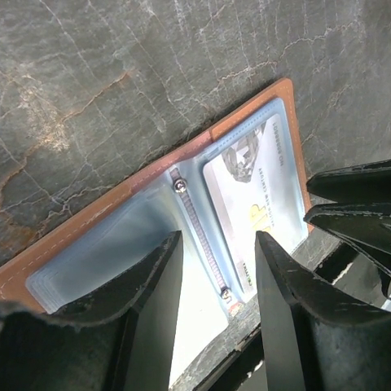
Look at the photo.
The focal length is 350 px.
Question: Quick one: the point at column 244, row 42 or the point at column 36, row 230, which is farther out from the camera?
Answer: point at column 244, row 42

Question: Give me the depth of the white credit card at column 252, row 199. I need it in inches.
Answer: 7.1

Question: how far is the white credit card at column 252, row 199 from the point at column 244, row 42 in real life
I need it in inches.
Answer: 2.9

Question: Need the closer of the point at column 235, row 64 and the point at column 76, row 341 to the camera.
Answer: point at column 76, row 341

